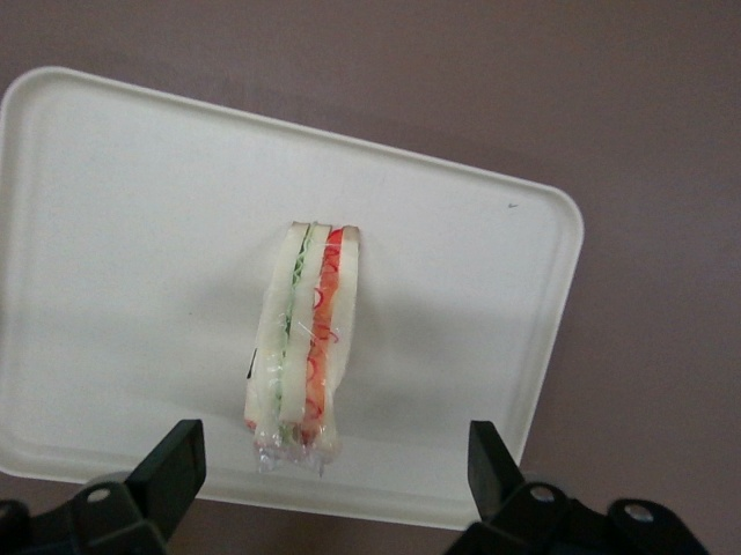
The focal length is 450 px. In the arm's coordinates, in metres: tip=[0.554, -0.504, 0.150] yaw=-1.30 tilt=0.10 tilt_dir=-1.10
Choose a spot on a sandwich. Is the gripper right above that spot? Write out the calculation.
Sandwich: pixel (303, 348)
Going straight down, the gripper lands at: (335, 362)
Offset right in the picture: about -0.016 m
Offset up in the picture: about 0.010 m
Picture right, in the arm's axes = (cos(yaw), sin(yaw)) = (cos(-1.30), sin(-1.30)) = (0.267, -0.964)
Picture up, in the arm's axes = (-sin(yaw), cos(yaw)) = (0.964, 0.267)
Move = offset right * picture right + offset up * picture up = -0.016 * (0.267, -0.964) + 0.010 * (0.964, 0.267) = (0.005, 0.018) m
New position = tip + move = (0.554, -0.504) + (0.005, 0.018) = (0.559, -0.486) m
Length of the move = sqrt(0.005^2 + 0.018^2) = 0.019 m
Lined up (within 0.02 m)? 0.019 < 0.02, so yes
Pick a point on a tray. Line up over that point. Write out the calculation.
Tray: pixel (116, 230)
Going straight down, the gripper lands at: (335, 362)
Offset right in the picture: about -0.135 m
Offset up in the picture: about 0.071 m
Picture right, in the arm's axes = (cos(yaw), sin(yaw)) = (cos(-1.30), sin(-1.30)) = (0.267, -0.964)
Picture up, in the arm's axes = (-sin(yaw), cos(yaw)) = (0.964, 0.267)
Move = offset right * picture right + offset up * picture up = -0.135 * (0.267, -0.964) + 0.071 * (0.964, 0.267) = (0.032, 0.149) m
New position = tip + move = (0.554, -0.504) + (0.032, 0.149) = (0.586, -0.355) m
Length of the move = sqrt(0.032^2 + 0.149^2) = 0.152 m
Lined up already (within 0.02 m)? 0.152 >= 0.02, so no
